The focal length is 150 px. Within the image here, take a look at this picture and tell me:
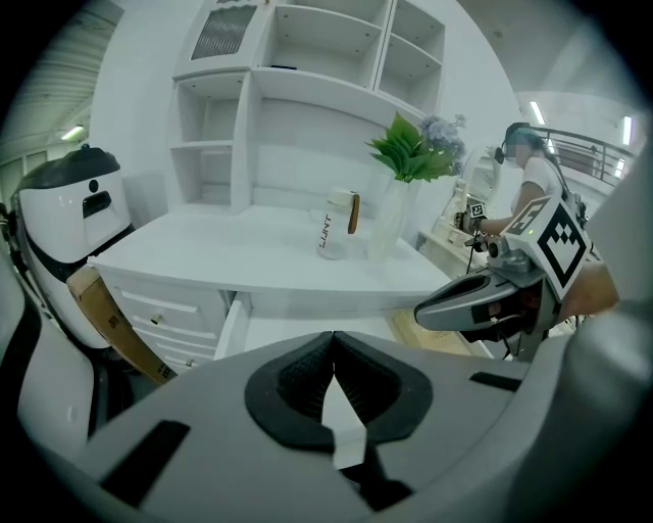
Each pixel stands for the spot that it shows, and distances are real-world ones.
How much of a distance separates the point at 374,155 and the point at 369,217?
0.561 meters

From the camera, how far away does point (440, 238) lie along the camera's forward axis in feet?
3.134

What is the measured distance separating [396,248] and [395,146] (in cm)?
35.2

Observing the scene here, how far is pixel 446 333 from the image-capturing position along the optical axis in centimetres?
32.8

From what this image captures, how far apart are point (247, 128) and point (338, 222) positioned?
0.503 meters

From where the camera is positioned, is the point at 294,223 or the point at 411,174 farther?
the point at 294,223

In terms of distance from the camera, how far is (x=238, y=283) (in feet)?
0.772

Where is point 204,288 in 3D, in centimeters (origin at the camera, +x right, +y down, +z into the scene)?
(-22.1, 5.1, 22.9)

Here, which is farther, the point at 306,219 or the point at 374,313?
the point at 306,219

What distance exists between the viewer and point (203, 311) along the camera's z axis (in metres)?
0.256

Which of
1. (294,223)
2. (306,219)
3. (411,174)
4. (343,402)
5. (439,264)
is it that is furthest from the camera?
(439,264)

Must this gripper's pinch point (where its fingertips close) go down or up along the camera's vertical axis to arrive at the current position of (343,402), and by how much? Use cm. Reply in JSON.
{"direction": "down", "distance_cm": 19.2}

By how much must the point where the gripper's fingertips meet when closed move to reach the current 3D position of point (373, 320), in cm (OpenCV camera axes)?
(11.3, 11.0, 28.1)

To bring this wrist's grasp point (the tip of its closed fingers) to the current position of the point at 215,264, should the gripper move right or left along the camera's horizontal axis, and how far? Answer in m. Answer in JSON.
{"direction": "left", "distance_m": 0.228}

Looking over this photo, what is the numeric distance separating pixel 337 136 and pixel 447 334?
0.883 m

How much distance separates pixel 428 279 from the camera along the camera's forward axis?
0.386m

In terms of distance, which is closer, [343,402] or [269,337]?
[343,402]

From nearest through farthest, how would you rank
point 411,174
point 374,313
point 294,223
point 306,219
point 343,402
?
point 343,402 → point 411,174 → point 374,313 → point 294,223 → point 306,219

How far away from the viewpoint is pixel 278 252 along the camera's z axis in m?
0.344

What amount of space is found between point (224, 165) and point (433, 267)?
97.6 centimetres

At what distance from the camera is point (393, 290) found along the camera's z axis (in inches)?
12.12

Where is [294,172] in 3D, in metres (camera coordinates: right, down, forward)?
(-0.167, -0.422, 0.674)

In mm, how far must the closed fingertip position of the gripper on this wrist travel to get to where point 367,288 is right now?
198

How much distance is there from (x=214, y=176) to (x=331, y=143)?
582 millimetres

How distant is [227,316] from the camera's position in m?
0.271

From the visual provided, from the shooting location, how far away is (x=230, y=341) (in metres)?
0.195

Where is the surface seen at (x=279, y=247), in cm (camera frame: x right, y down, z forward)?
(-12.2, -3.0, 36.6)
